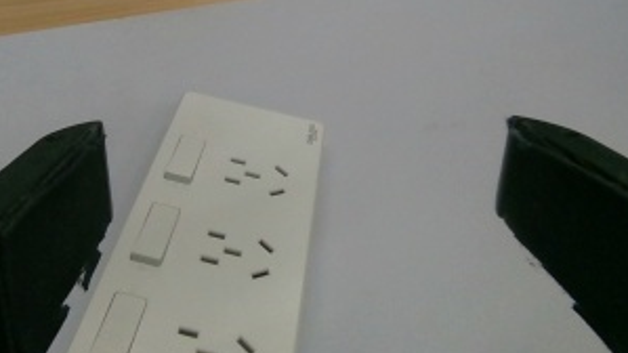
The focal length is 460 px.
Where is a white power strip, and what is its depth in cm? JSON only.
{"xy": [196, 303], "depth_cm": 18.8}
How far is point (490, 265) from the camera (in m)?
0.247
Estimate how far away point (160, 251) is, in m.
0.199
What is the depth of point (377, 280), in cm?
23.2
